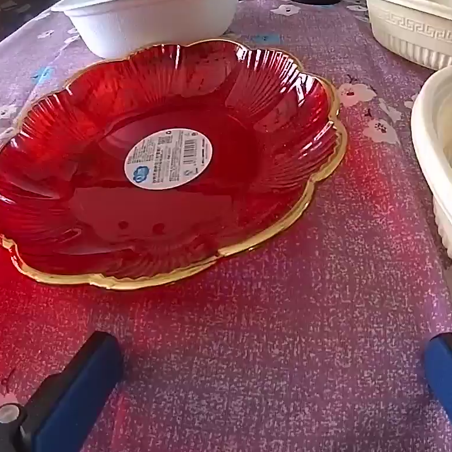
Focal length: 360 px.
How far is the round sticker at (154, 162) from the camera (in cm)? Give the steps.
True size ≈ 4.4 cm
Opposite edges: (124, 173), (211, 144)
Size in pixels = √((211 - 124)² + (173 - 144)²) = 92 px
Depth = focal length · true size / size in pixels = 360 · 4.4 / 92 = 17.2 cm
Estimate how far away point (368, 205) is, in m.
0.146
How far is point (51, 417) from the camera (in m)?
0.063
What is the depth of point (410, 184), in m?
0.150
